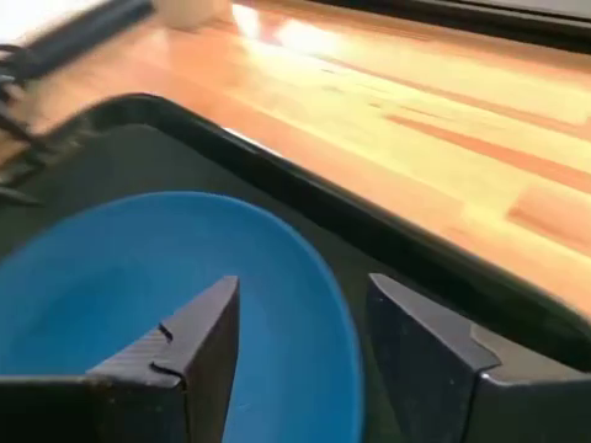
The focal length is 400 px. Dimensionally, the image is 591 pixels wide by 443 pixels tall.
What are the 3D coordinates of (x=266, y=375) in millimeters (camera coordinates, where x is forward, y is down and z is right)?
(196, 76, -15)

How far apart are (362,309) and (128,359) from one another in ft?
0.568

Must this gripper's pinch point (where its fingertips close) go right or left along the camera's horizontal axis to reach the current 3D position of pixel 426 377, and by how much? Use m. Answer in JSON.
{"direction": "right", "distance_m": 0.021}

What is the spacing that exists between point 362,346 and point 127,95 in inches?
12.29

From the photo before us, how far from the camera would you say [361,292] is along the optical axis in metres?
0.226

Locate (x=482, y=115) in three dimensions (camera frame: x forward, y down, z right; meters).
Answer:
(0.303, -0.078, 0.137)

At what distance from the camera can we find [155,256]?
0.820 ft

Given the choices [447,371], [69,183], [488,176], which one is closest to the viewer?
[447,371]

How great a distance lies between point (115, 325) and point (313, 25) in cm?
36.5

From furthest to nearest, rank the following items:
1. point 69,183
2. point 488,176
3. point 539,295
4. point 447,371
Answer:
point 69,183
point 488,176
point 539,295
point 447,371

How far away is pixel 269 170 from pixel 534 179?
0.170 m

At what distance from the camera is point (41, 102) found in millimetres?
426

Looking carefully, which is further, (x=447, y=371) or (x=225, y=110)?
(x=225, y=110)

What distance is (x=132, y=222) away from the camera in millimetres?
260

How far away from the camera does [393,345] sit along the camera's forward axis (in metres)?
0.089

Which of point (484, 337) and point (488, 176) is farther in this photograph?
point (488, 176)

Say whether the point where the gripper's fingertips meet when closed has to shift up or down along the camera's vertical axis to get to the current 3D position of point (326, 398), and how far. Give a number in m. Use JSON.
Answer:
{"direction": "down", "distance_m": 0.060}

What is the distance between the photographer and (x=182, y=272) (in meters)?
0.242

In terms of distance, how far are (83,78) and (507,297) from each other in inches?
18.64

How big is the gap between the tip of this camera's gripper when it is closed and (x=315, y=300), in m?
0.102

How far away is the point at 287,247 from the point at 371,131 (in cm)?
13.2

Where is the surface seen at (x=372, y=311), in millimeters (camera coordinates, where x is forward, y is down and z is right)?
(101, 23, 19)

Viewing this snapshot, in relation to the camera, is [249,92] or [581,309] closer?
[581,309]

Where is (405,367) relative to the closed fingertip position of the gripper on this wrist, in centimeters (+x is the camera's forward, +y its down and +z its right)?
(-2.6, 1.1, 1.9)

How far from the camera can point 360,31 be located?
1.347ft

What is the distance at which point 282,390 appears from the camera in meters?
0.190

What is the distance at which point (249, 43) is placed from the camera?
0.433 meters
